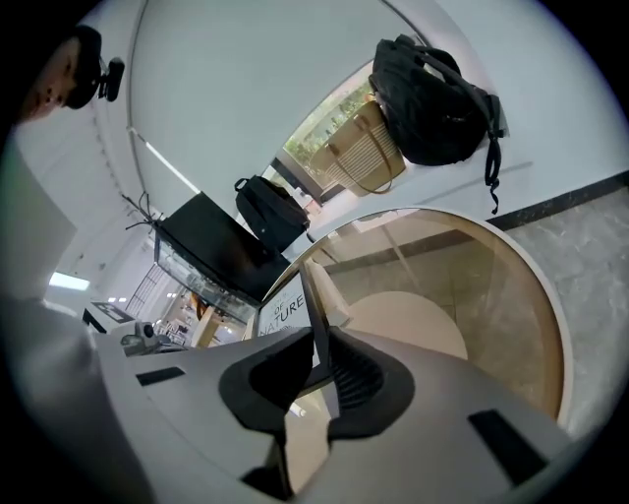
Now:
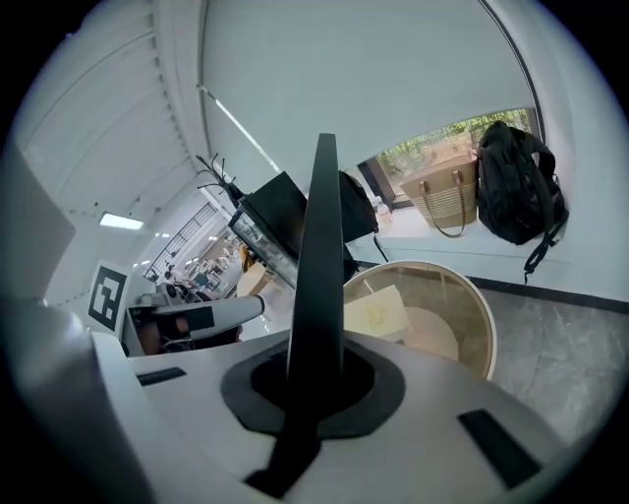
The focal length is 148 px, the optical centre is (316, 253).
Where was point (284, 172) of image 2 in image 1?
[202, 193]
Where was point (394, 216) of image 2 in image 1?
[325, 207]
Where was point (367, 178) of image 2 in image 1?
[286, 177]
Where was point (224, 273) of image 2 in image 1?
[189, 330]
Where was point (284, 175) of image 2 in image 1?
[203, 196]
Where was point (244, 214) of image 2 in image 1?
[162, 242]
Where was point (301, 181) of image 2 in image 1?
[225, 204]
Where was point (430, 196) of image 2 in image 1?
[343, 157]
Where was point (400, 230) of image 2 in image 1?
[331, 214]
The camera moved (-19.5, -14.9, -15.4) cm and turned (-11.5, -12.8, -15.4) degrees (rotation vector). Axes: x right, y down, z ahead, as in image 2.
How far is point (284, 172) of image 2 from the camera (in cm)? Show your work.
Same point in image 1: (202, 193)
Lens distortion: too large to triangulate
Depth ≈ 100.3 cm
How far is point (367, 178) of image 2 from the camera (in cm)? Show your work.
Same point in image 1: (286, 177)
Lens distortion: too large to triangulate
Depth ≈ 90.6 cm
